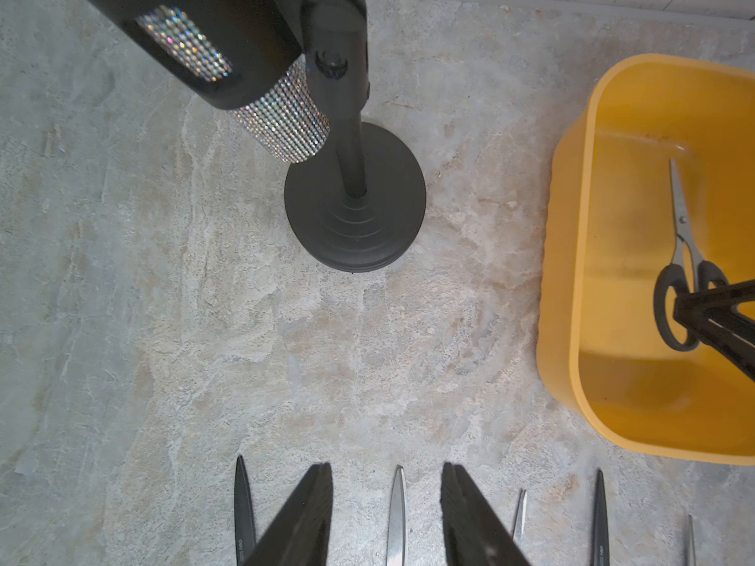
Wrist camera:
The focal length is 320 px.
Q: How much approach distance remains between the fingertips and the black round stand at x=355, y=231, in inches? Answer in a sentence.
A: The forward offset of the black round stand at x=355, y=231 from the gripper's fingertips along the gripper's pointing direction is 7 inches.
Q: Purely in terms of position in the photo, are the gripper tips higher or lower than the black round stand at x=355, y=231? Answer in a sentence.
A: The gripper tips are lower in the photo.
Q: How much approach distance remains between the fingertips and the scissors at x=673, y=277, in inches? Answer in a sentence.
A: The forward offset of the scissors at x=673, y=277 from the gripper's fingertips along the gripper's pointing direction is 5 inches.
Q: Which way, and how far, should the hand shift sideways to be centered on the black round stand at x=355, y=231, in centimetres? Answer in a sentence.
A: Seen from the wrist camera, the black round stand at x=355, y=231 is offset from the fingertips by 3 centimetres left.
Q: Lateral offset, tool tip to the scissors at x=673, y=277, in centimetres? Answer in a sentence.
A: The off-center distance of the scissors at x=673, y=277 from the gripper centerline is 19 centimetres right.
